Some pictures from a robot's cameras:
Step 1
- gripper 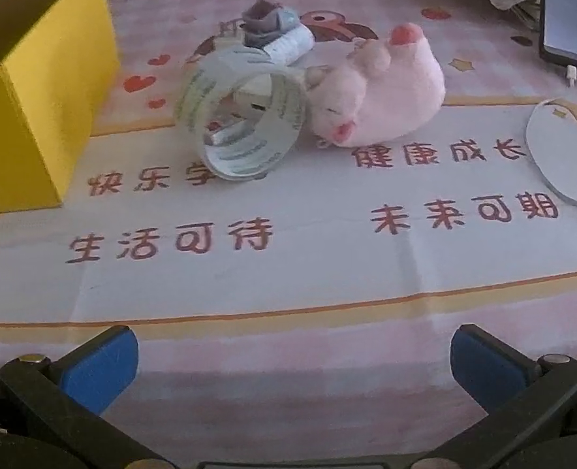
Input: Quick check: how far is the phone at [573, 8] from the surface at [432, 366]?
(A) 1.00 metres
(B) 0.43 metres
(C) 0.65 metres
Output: (B)
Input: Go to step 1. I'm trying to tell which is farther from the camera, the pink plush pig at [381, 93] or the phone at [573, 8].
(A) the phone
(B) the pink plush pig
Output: (A)
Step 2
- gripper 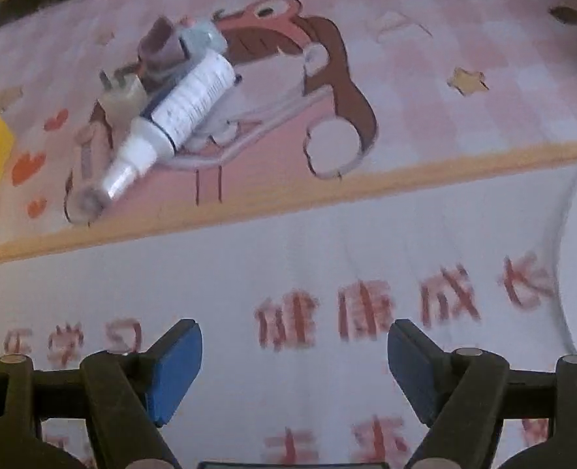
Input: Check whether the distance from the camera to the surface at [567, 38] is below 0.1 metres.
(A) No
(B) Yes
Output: (A)
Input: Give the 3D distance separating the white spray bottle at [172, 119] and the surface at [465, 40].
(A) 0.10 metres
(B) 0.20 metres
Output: (B)
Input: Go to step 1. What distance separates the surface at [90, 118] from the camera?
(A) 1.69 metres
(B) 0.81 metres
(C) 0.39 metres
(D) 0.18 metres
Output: (C)
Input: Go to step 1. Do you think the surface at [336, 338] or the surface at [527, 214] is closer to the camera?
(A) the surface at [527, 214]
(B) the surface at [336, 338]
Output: (B)
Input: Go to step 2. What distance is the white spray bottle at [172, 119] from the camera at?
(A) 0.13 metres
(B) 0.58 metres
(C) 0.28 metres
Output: (C)
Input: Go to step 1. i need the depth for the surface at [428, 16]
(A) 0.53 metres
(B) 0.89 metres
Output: (A)
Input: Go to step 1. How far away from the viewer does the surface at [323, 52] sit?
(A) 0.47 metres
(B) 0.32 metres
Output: (A)
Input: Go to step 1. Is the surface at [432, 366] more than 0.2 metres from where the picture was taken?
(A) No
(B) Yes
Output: (B)
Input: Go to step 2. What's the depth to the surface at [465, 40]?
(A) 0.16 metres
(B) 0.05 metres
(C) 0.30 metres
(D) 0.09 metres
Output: (C)
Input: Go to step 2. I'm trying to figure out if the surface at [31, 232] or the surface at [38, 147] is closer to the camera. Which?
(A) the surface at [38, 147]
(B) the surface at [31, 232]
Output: (B)
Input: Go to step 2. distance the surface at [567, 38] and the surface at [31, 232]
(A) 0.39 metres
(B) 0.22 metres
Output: (A)
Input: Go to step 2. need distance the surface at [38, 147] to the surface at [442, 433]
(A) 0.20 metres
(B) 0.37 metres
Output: (B)
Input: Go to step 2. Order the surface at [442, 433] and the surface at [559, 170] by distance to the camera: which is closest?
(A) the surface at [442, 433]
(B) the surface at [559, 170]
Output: (A)
